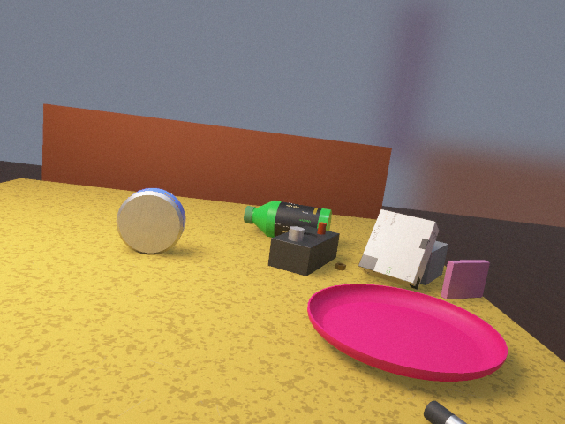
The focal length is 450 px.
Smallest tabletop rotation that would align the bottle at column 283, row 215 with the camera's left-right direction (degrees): 13°
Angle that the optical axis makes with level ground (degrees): 11°
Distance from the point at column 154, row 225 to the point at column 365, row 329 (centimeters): 29.9 cm
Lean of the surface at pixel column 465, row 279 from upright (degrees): 0°
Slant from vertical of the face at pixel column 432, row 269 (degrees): 1°
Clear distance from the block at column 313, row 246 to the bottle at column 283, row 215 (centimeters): 1.2 cm
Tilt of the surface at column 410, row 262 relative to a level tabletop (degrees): 59°
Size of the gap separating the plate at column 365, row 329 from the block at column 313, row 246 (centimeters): 8.1 cm
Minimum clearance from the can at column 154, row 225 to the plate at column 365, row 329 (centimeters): 20.9 cm
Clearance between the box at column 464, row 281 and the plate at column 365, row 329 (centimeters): 6.5 cm
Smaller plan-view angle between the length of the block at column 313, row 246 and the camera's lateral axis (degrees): 64°
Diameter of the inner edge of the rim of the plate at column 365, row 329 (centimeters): 18.2 cm
